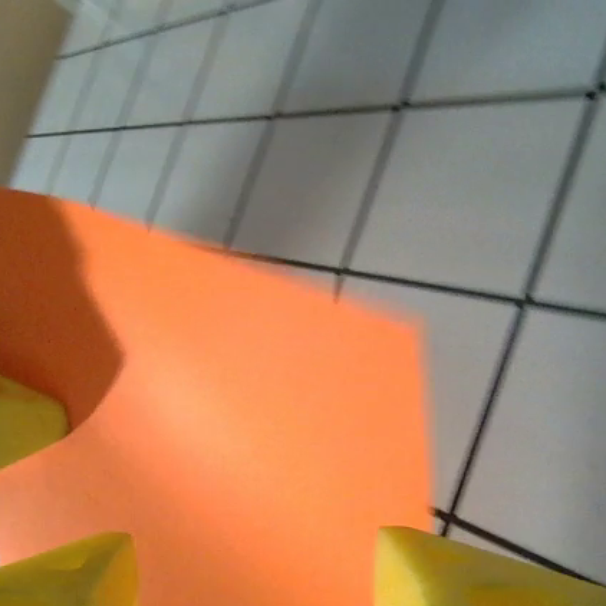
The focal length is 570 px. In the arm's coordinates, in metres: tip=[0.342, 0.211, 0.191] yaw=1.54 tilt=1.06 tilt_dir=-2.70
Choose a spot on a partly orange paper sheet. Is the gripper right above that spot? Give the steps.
Partly orange paper sheet: at (247, 437)
Where the gripper would land: (540, 581)
Error right in the picture ≈ -0.061 m
Error up in the picture ≈ 0.048 m
Picture right, in the arm's axes = (cos(yaw), sin(yaw)) = (cos(1.54), sin(1.54)) = (0.031, 1.000)
Picture up, in the arm's axes = (-sin(yaw), cos(yaw)) = (-1.000, 0.031)
Move = error right × picture right + error up × picture up = -0.061 × (0.031, 1.000) + 0.048 × (-1.000, 0.031) = (-0.050, -0.060) m
Target = tip + move = (0.342, 0.211) + (-0.050, -0.060) = (0.292, 0.151) m
Length of the move = √((-0.050)² + (-0.060)²) = 0.078 m
Lined up (within 0.02 m)? 0.078 ≥ 0.02, so no
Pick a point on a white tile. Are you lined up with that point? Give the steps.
White tile: at (471, 178)
Where the gripper would land: (540, 581)
Error right in the picture ≈ 0.010 m, after correcting for the viewing angle (in raw pixels, the point is left of the landing spot)
Error up in the picture ≈ 0.185 m
Picture right, in the arm's axes = (cos(yaw), sin(yaw)) = (cos(1.54), sin(1.54)) = (0.031, 1.000)
Picture up, in the arm's axes = (-sin(yaw), cos(yaw)) = (-1.000, 0.031)
Move = error right × picture right + error up × picture up = 0.010 × (0.031, 1.000) + 0.185 × (-1.000, 0.031) = (-0.185, 0.016) m
Target = tip + move = (0.342, 0.211) + (-0.185, 0.016) = (0.157, 0.227) m
Length of the move = √((-0.185)² + 0.016²) = 0.186 m
Lined up (within 0.02 m)? 0.186 ≥ 0.02, so no
